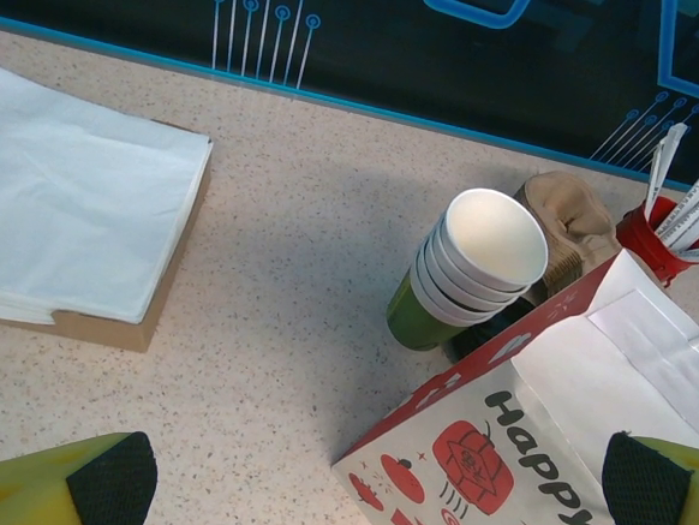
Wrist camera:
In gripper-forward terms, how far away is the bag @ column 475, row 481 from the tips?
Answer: 3.9 inches
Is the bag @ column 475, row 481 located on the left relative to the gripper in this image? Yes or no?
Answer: no
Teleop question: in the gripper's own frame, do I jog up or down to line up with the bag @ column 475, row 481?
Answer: down
